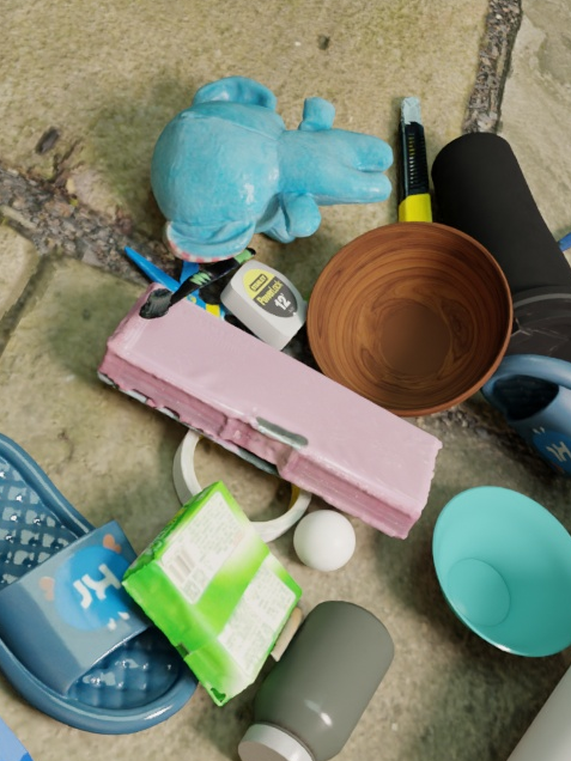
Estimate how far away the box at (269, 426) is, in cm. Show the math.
Edge pixels: (117, 326), (428, 496)
Actual span ≈ 23.7 cm
Span in the image = sqrt((428 - 117)^2 + (496 - 326)^2) = 354 px
Focal length ≈ 1100 px
Depth = focal length * actual span / span in the image = 1100 * 23.7 / 354 = 73.6 cm
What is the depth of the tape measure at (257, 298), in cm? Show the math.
Edge pixels: (233, 275), (299, 330)
Actual span ≈ 6.4 cm
Span in the image = sqrt((299 - 233)^2 + (330 - 275)^2) = 86 px
Depth = focal length * actual span / span in the image = 1100 * 6.4 / 86 = 81.9 cm
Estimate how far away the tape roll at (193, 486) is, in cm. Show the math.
Edge pixels: (173, 456), (296, 523)
Actual span ≈ 9.3 cm
Span in the image = sqrt((296 - 173)^2 + (523 - 456)^2) = 140 px
Depth = focal length * actual span / span in the image = 1100 * 9.3 / 140 = 73.1 cm
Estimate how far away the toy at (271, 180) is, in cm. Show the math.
Edge pixels: (150, 162), (393, 162)
Actual span ≈ 18.3 cm
Span in the image = 393 - 150 = 243 px
Depth = focal length * actual span / span in the image = 1100 * 18.3 / 243 = 82.8 cm
